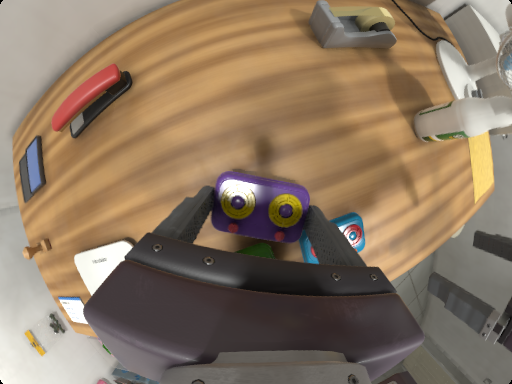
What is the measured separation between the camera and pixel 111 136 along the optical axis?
21.8 centimetres

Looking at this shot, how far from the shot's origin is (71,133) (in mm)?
206

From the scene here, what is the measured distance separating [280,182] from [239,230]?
0.06m

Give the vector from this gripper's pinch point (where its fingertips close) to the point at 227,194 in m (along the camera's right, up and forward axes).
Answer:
(-0.030, 0.013, -0.017)

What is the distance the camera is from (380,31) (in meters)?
0.17

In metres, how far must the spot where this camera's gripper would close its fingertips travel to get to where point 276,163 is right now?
0.07

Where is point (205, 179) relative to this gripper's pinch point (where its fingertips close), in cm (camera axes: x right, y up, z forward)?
(-6.7, 3.0, 4.5)

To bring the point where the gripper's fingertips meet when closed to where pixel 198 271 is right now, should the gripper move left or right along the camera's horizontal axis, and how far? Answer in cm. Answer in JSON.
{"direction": "left", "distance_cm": 2.4}

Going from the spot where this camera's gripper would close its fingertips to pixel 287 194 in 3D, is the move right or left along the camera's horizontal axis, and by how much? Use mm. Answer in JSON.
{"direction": "right", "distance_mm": 24}

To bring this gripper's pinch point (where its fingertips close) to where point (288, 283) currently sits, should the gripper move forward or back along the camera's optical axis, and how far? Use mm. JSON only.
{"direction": "back", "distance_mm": 124}

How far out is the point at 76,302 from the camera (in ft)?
0.79

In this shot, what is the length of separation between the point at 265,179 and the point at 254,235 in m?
0.05

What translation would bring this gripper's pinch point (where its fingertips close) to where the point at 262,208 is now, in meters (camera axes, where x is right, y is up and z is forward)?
(0.002, 0.000, -0.012)

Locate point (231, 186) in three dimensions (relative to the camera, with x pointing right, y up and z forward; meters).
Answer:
(-0.021, 0.005, 0.167)

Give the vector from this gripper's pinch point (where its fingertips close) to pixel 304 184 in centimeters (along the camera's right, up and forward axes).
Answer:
(5.6, 2.4, 5.0)

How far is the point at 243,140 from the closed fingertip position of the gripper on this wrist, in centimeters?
9.0

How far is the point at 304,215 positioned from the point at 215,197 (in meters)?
0.09

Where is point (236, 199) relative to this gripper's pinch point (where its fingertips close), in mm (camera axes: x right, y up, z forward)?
(-21, 8, -18)

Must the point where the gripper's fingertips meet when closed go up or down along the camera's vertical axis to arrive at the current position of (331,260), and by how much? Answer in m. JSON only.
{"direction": "down", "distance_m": 0.030}

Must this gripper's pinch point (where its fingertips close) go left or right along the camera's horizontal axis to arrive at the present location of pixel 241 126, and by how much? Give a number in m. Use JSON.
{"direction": "left", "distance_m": 0.022}
